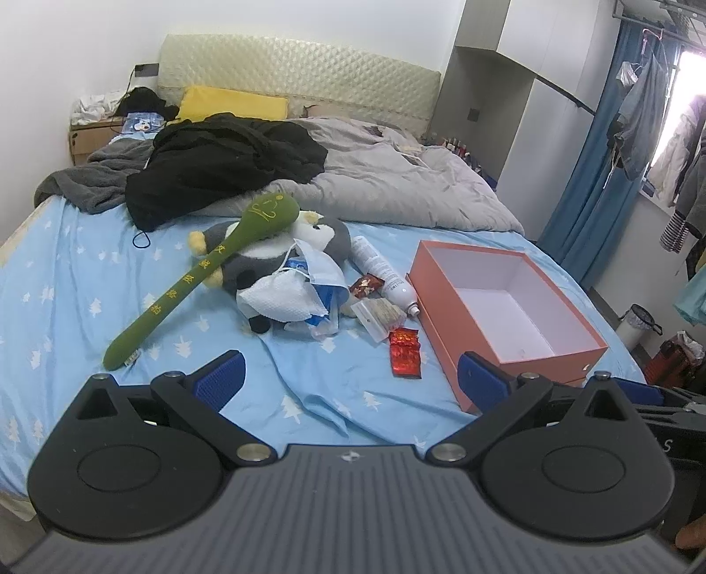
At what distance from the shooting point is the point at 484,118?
6.855 ft

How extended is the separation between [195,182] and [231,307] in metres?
0.34

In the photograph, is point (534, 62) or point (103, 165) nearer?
point (103, 165)

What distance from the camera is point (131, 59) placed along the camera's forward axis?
138.2 cm

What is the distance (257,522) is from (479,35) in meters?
2.27

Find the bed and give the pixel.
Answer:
(66, 273)

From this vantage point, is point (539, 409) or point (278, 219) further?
point (278, 219)

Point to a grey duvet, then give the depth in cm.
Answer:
(397, 181), 97.4 cm

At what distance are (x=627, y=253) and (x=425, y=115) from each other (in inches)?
71.29

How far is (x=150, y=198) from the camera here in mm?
655

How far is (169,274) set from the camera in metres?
0.58

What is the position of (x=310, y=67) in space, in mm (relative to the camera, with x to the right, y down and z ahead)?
(-260, -1281, 1720)

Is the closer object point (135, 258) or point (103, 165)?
point (135, 258)

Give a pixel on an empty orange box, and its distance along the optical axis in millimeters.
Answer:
(445,326), 555 millimeters

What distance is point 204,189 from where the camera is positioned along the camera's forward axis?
701 millimetres

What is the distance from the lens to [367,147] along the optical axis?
50.74 inches

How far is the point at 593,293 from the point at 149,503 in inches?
111.75

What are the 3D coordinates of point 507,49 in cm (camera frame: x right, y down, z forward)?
(89.5, -132.0, 141.8)

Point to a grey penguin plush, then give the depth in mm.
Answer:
(328, 238), 645 mm

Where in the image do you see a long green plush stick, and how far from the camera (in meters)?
(207, 273), 0.503 meters

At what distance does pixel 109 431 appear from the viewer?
5.5 centimetres

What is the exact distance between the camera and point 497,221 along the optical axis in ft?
3.72

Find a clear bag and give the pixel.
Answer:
[378,315]
